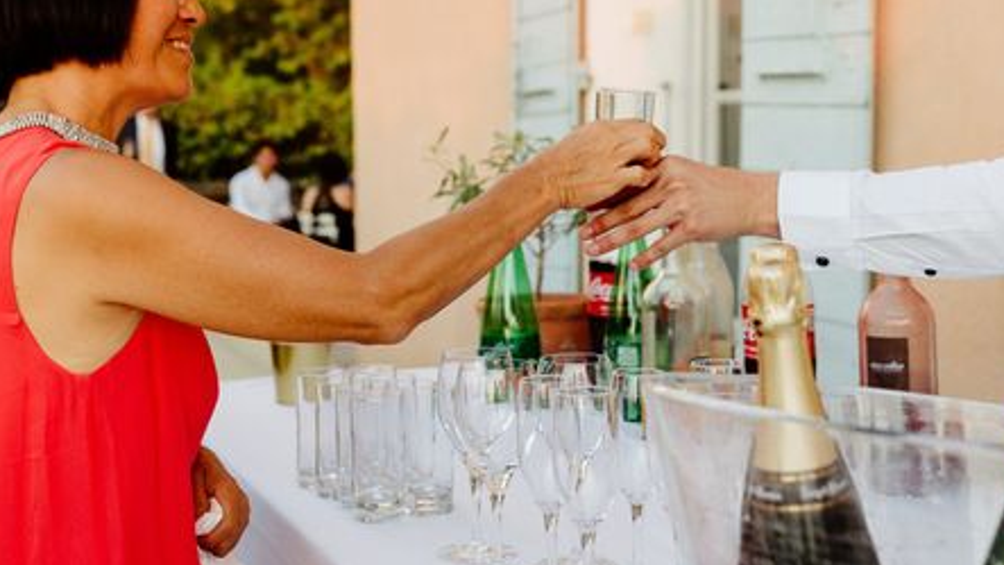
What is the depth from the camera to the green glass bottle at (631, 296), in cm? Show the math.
Edges: (638, 240), (621, 369)
True span across the line of sight ≈ 19.9 cm
Apparent span = √((638 − 621)² + (369 − 240)²) = 130 px
Focal length ≈ 1280 px
Depth = focal length × true span / apparent span = 1280 × 19.9 / 130 = 195.9 cm
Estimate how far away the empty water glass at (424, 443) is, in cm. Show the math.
Edges: (424, 369), (431, 514)
True span across the line of sight ≈ 18.1 cm
Apparent span = √((431 − 424)² + (514 − 369)²) = 145 px
Depth = focal length × true span / apparent span = 1280 × 18.1 / 145 = 159.8 cm
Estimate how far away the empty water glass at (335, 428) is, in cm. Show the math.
Edges: (333, 368), (332, 499)
True span across the line of sight ≈ 17.0 cm
Apparent span = √((333 − 332)² + (499 − 368)²) = 131 px
Depth = focal length × true span / apparent span = 1280 × 17.0 / 131 = 166.1 cm
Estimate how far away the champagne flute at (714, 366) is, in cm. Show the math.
Edges: (689, 365), (739, 367)
True span across the line of sight ≈ 5.8 cm
Apparent span = √((739 − 689)² + (367 − 365)²) = 50 px
Depth = focal length × true span / apparent span = 1280 × 5.8 / 50 = 148.5 cm
